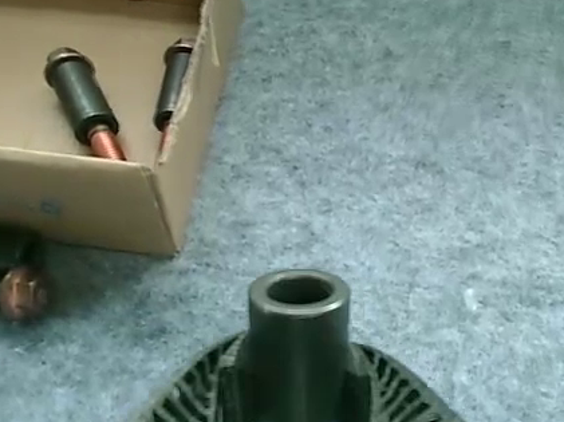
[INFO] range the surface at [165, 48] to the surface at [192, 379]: 22.2 centimetres.
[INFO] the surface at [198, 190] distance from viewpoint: 24.8 centimetres.
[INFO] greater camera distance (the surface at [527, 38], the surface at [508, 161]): The surface at [527, 38].
